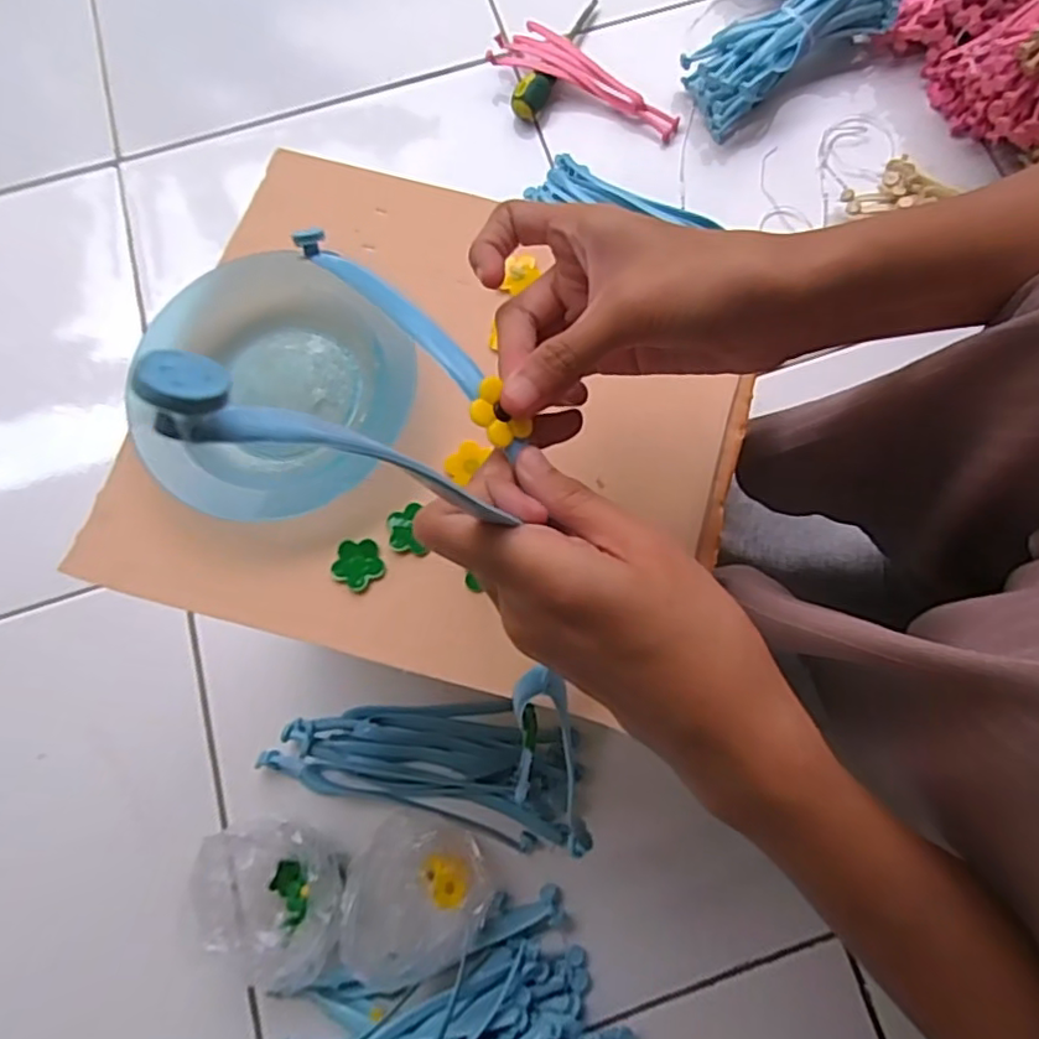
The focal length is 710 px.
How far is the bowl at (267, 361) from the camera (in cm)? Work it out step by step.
Endpoints: (126, 385), (417, 385)
True span ≈ 13.9 cm
Span in pixels = 417 − 126 = 291 px
Depth = focal length × true span ÷ span in pixels = 710 × 13.9 ÷ 291 = 33.9 cm
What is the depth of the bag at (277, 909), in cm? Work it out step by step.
Endpoints: (269, 821), (271, 996)
True span ≈ 11.8 cm
Span in pixels = √((271 − 269)² + (996 − 821)²) = 175 px
Depth = focal length × true span ÷ span in pixels = 710 × 11.8 ÷ 175 = 47.9 cm
